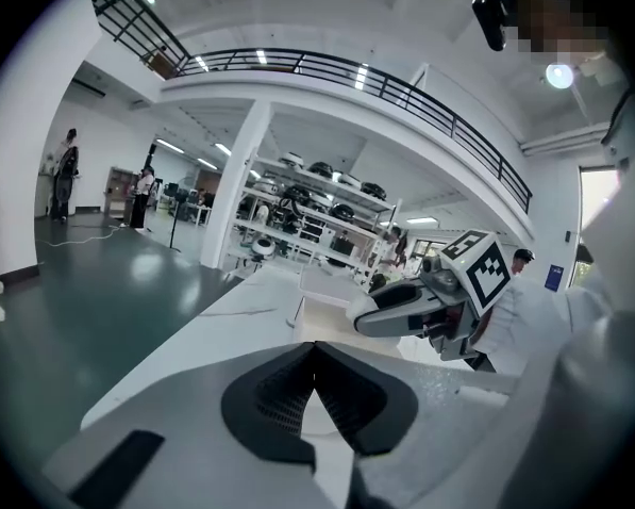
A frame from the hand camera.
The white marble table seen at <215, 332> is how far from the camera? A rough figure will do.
9 inches
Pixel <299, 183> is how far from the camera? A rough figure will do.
97 inches
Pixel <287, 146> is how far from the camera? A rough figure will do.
131 inches
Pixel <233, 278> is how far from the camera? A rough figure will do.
85 inches
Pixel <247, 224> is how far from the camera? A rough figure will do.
78 inches
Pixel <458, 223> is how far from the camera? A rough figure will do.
140 inches
